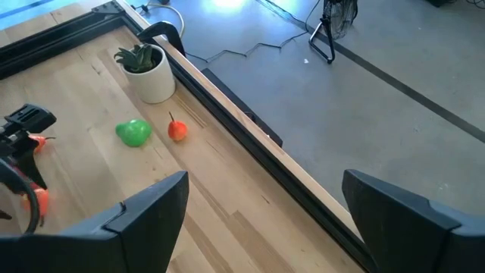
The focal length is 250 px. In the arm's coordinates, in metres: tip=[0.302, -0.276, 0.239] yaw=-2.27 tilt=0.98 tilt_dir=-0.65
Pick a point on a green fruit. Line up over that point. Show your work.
Green fruit: pixel (134, 133)
Where the gripper would land: (266, 262)
Offset right in the image ≈ -0.208 m
Offset up in the image ≈ 0.185 m
Image right, in the arm's axes = (cos(yaw), sin(yaw)) = (cos(-2.27), sin(-2.27)) = (-0.644, -0.765)
Image up, in the arm's axes = (-sin(yaw), cos(yaw)) = (0.765, -0.644)
Move = offset right × image right + offset up × image up = -0.208 × (-0.644, -0.765) + 0.185 × (0.765, -0.644) = (0.275, 0.040) m
Target = tip + move = (0.302, -0.276) + (0.275, 0.040) = (0.577, -0.236) m
Distance to move = √(0.275² + 0.040²) = 0.278 m
Lined up before the move (within 0.02 m)? 0.278 ≥ 0.02, so no
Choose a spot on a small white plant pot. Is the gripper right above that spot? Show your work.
Small white plant pot: pixel (151, 72)
Where the gripper would land: (266, 262)
Offset right in the image ≈ -0.177 m
Offset up in the image ≈ 0.264 m
Image right, in the arm's axes = (cos(yaw), sin(yaw)) = (cos(-2.27), sin(-2.27)) = (-0.644, -0.765)
Image up, in the arm's axes = (-sin(yaw), cos(yaw)) = (0.765, -0.644)
Move = offset right × image right + offset up × image up = -0.177 × (-0.644, -0.765) + 0.264 × (0.765, -0.644) = (0.316, -0.035) m
Target = tip + move = (0.302, -0.276) + (0.316, -0.035) = (0.618, -0.311) m
Distance to move = √(0.316² + (-0.035)²) = 0.318 m
Lined up (within 0.02 m)? 0.318 ≥ 0.02, so no
